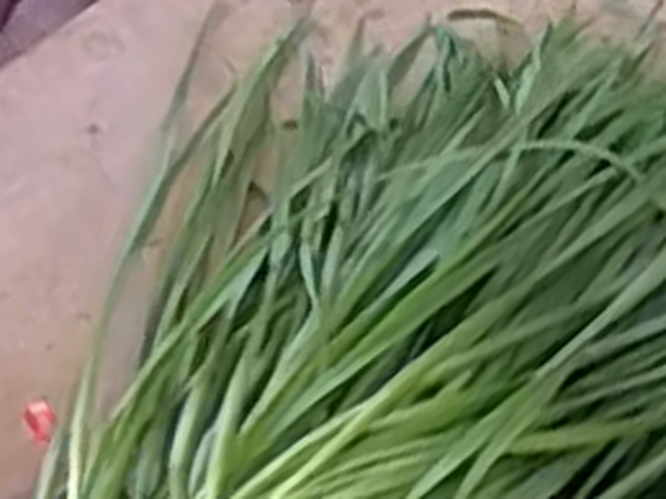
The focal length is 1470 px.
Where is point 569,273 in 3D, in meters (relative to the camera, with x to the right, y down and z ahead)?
(0.082, 0.009, 0.507)

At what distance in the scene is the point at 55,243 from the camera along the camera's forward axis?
1.935 feet

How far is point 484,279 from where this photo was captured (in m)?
0.488

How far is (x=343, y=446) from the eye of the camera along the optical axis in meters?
0.419

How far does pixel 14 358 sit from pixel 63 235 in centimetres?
6.6

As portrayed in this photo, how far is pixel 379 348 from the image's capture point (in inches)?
17.96

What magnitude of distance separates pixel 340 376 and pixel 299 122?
0.706 ft

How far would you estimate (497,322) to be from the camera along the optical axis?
18.68 inches

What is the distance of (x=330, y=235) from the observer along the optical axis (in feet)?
1.724

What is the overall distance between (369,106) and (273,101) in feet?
0.149

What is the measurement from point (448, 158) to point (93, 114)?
0.186 meters

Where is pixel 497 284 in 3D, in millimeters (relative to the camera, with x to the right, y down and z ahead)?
(55, 11, 488)

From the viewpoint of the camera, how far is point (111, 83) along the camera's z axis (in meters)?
0.672

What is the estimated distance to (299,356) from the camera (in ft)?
1.506

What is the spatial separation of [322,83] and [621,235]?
18.4 cm

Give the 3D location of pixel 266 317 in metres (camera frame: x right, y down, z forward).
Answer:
(-0.022, 0.022, 0.498)

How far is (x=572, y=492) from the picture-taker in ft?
1.468
